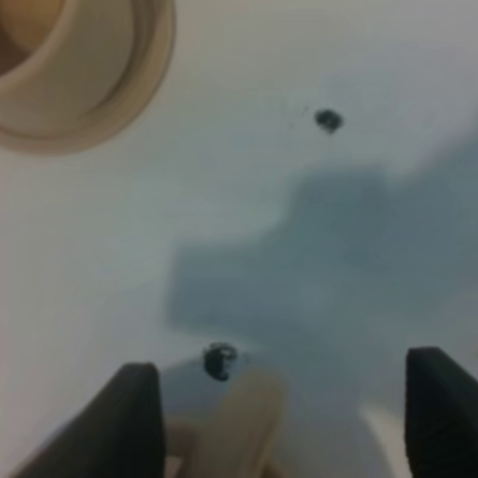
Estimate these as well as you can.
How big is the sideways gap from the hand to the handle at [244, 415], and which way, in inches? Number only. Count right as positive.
-0.2
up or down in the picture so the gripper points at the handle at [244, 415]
down
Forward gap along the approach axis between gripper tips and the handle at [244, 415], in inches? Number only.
1.6
